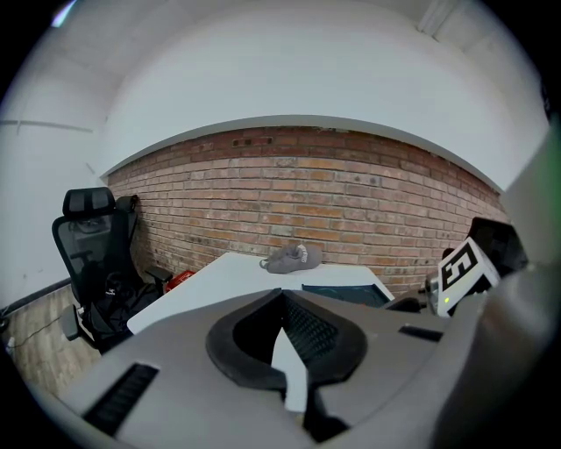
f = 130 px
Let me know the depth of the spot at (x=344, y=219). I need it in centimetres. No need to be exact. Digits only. 62
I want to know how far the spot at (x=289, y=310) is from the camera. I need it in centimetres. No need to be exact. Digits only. 9
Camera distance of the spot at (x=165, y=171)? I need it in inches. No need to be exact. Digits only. 30
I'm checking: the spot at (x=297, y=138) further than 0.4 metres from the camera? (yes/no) yes
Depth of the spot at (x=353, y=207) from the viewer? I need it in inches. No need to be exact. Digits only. 24
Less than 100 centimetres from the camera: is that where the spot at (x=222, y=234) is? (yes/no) yes
